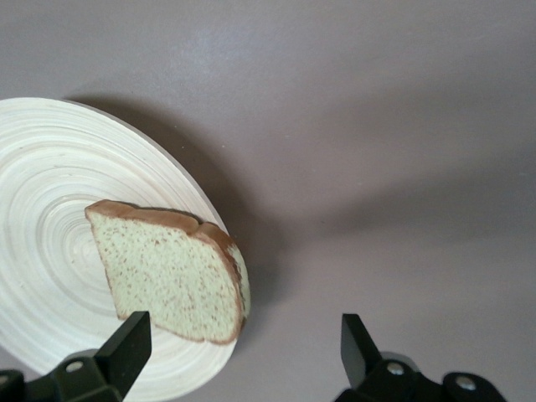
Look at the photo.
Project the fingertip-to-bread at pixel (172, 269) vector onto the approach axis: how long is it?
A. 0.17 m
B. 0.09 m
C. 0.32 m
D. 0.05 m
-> B. 0.09 m
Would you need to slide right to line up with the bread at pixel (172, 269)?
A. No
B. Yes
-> A. No
